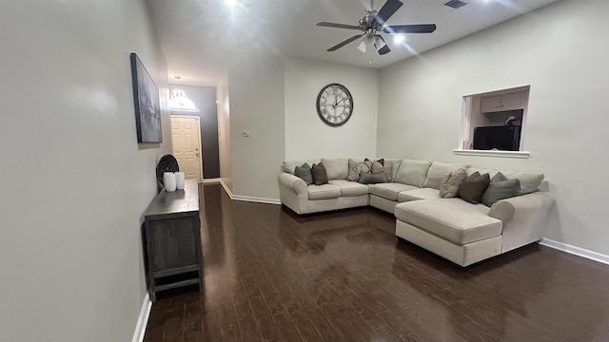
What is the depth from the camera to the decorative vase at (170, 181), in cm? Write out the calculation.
Opposite edges: (169, 172), (170, 191)
True span parallel to the image plane ≈ 22.9 cm
Apparent span = sqrt((170 - 169)^2 + (191 - 172)^2) = 19 px
Focal length ≈ 250 px
Depth = focal length * true span / apparent span = 250 * 22.9 / 19 = 301.3 cm
